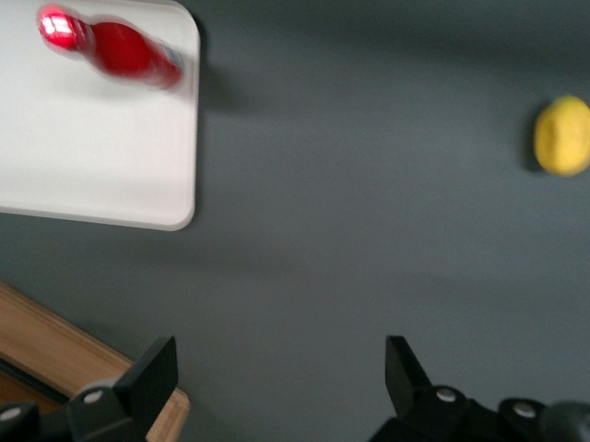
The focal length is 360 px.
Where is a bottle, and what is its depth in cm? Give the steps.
Position in the image: (115, 48)
Opposite edges: (98, 68), (120, 23)
Size in the image = sqrt((120 - 98)^2 + (68 - 23)^2) = 50 px
Physical size ≈ 4.3 cm
Depth = focal length * physical size / size in the image = 360 * 4.3 / 50 = 31.0 cm
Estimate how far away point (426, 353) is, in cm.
52.1
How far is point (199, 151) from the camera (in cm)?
44.5
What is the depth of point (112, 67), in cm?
30.3
